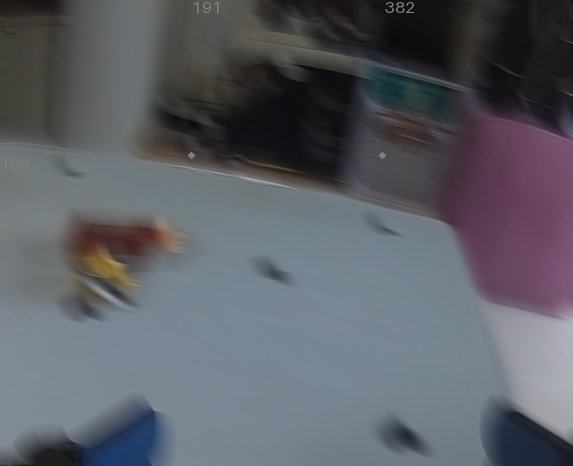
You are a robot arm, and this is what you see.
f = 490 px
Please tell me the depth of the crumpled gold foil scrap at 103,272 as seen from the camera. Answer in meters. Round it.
about 0.37 m
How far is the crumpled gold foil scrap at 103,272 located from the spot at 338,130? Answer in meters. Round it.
about 1.88 m
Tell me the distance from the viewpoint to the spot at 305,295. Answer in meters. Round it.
about 0.43 m
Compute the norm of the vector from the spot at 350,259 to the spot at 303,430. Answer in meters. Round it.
about 0.24 m
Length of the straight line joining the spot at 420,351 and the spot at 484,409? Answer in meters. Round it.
about 0.07 m
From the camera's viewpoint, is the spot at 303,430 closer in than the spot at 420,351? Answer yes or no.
yes
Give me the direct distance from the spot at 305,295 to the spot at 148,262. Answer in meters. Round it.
about 0.15 m
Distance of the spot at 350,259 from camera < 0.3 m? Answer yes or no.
no
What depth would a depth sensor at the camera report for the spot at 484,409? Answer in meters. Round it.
about 0.32 m
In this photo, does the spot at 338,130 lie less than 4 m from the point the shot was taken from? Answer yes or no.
yes
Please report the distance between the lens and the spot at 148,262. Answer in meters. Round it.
about 0.44 m
